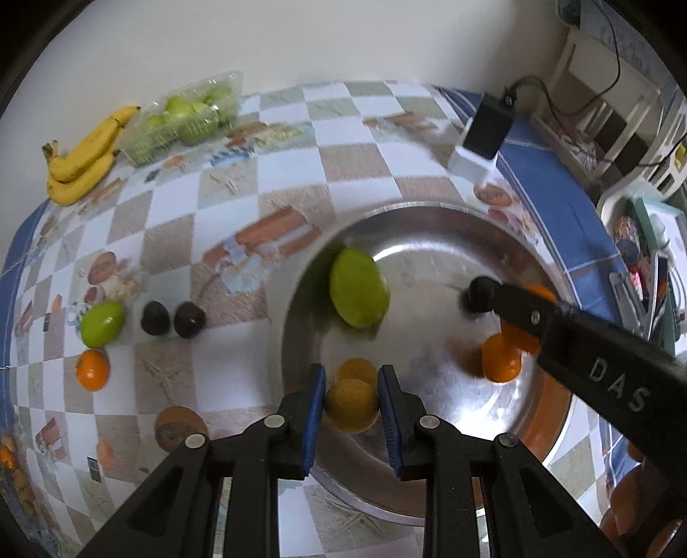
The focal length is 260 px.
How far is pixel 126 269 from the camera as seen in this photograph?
0.193 metres

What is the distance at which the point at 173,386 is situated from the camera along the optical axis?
0.163 metres

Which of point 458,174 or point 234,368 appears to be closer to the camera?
point 234,368

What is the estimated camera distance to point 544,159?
0.960 ft

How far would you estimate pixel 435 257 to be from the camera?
20.6 cm

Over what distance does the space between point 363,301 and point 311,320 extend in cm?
3.7

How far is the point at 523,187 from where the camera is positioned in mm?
256

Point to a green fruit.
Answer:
(102, 323)

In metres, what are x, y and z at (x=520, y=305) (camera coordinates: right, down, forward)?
(0.080, 0.002, 0.103)

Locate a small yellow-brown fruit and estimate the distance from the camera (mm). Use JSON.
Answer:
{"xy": [351, 405], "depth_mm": 100}

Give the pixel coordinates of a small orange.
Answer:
(92, 369)

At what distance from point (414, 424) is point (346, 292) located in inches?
3.99

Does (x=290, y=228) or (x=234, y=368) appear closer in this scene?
(x=234, y=368)

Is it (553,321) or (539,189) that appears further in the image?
(539,189)

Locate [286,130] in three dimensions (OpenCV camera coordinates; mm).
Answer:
(-75, -207, 263)

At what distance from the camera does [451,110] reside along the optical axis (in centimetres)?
30.1

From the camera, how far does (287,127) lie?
0.265 metres

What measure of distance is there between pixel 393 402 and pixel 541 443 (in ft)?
0.511

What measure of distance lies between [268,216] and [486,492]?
0.235 meters

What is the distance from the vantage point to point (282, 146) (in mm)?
251
